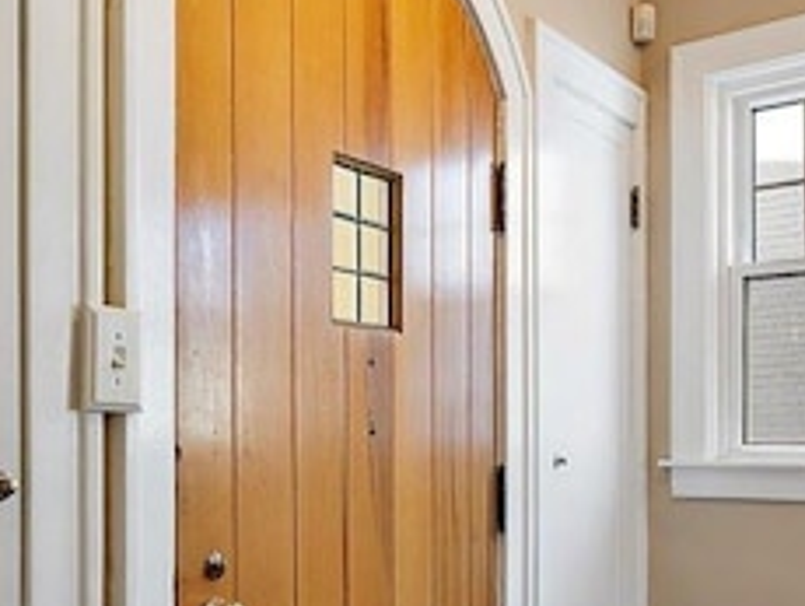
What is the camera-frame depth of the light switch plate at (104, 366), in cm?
133.7
